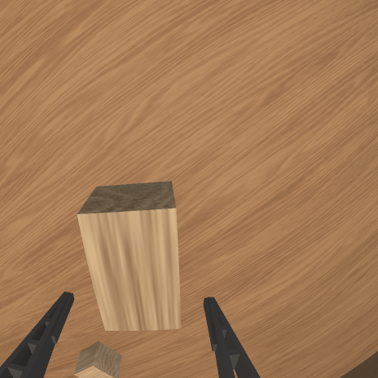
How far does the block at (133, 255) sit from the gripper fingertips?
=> 3.9 centimeters
